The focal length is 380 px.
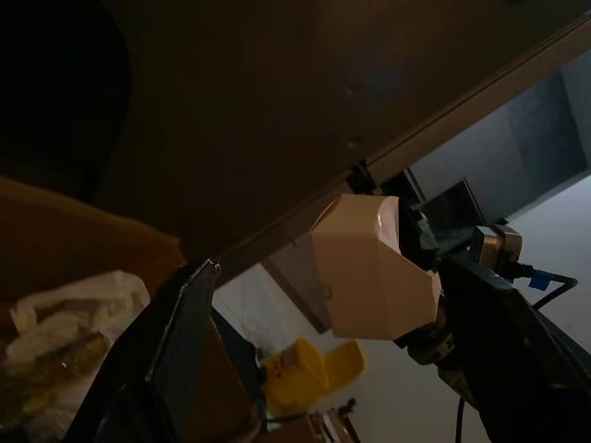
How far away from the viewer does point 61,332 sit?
322 mm

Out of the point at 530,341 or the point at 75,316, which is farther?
the point at 75,316

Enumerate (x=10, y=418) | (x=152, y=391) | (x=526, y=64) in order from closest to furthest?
(x=152, y=391), (x=10, y=418), (x=526, y=64)

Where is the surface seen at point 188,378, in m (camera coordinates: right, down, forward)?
(-0.024, 0.034, 0.079)

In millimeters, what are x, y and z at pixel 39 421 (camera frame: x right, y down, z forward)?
(-208, 160, 293)

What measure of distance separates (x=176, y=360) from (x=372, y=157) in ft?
2.308

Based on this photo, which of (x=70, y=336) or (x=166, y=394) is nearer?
(x=166, y=394)

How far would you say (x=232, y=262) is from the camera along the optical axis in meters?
0.775

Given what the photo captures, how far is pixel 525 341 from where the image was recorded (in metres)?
0.071

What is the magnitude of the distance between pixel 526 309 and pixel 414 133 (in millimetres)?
708

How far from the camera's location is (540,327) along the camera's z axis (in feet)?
0.239

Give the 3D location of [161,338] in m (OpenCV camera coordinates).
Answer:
(-0.027, 0.023, 0.072)

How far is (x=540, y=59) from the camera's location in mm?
707

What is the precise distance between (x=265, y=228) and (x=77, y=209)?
40.5 centimetres

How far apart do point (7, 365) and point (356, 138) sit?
2.018 ft

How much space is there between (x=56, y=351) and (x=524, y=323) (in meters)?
0.357

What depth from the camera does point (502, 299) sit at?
0.079m

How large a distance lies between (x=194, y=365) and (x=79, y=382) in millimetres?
302

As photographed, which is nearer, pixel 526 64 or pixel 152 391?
pixel 152 391

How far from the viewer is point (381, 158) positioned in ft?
2.436

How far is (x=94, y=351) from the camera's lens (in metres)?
0.323

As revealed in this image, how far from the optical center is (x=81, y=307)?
35.4 centimetres

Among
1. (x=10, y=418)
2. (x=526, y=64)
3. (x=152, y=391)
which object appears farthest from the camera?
(x=526, y=64)
